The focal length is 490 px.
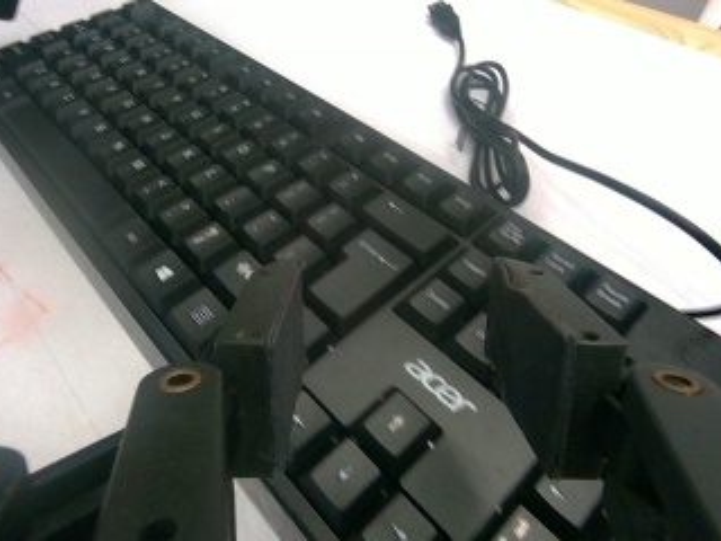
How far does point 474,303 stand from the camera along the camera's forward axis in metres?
0.158

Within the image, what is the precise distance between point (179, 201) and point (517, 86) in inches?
8.06

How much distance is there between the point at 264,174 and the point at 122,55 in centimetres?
13.9

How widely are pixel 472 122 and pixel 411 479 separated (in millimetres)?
178

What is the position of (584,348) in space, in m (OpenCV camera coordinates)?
(0.032, 0.011, 0.070)

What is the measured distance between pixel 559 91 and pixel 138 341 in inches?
10.11

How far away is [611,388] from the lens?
72 millimetres

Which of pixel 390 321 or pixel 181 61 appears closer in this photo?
pixel 390 321

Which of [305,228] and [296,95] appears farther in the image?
[296,95]

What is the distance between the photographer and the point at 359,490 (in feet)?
0.397

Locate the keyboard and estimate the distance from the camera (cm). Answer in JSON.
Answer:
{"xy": [215, 170], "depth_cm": 19.9}

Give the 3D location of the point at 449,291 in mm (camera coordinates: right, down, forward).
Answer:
(29, 7, 158)

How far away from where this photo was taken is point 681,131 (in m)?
0.257

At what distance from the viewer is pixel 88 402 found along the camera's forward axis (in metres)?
0.156

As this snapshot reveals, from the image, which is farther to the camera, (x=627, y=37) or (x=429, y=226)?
(x=627, y=37)

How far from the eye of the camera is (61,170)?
206 millimetres

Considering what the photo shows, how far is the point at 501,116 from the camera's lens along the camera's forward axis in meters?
0.248

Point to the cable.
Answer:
(490, 136)

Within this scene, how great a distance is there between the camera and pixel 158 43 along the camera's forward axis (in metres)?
0.275
